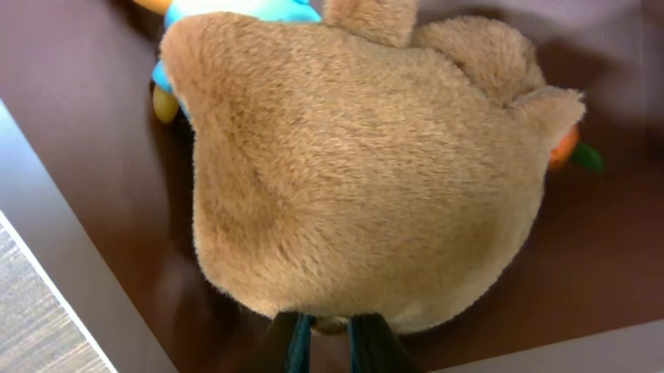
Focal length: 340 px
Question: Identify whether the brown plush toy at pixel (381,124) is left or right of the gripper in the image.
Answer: right

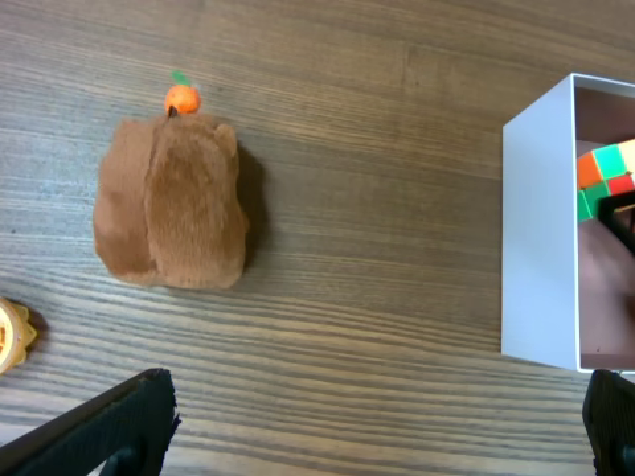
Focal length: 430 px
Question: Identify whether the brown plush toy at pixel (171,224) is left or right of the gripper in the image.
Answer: left

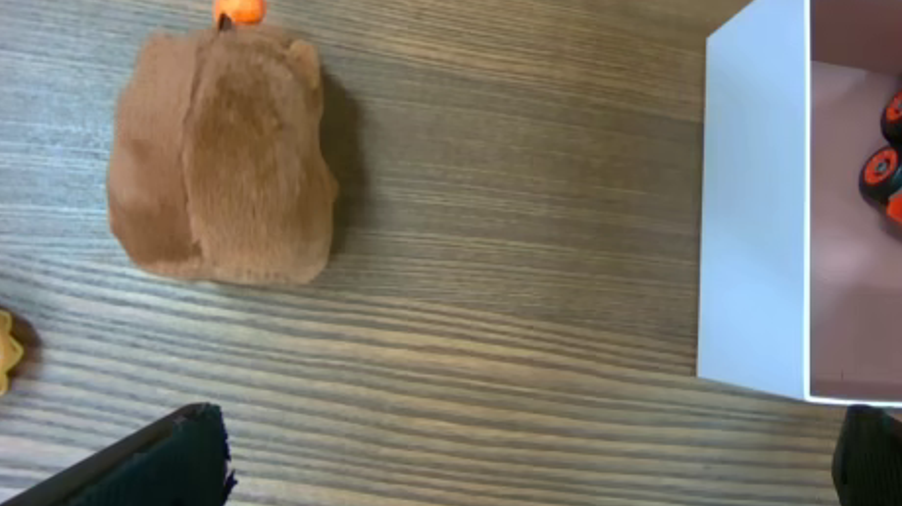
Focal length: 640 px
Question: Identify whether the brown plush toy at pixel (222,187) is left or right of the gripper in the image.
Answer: left

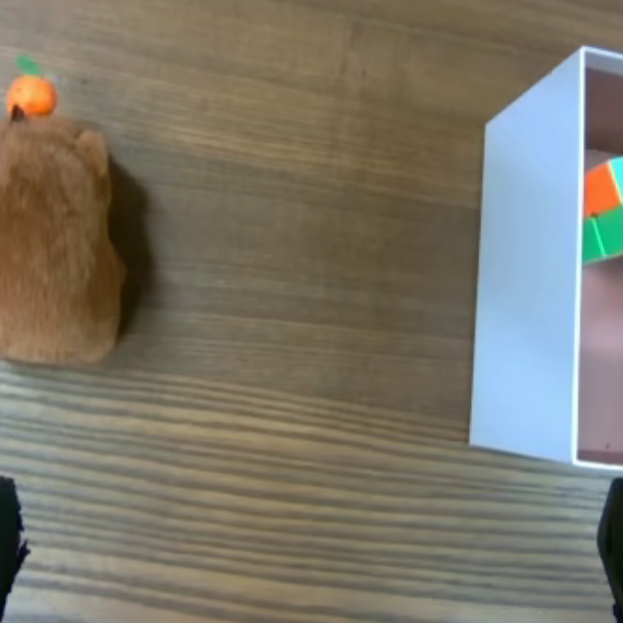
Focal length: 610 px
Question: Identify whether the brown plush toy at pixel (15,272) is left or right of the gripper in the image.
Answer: left

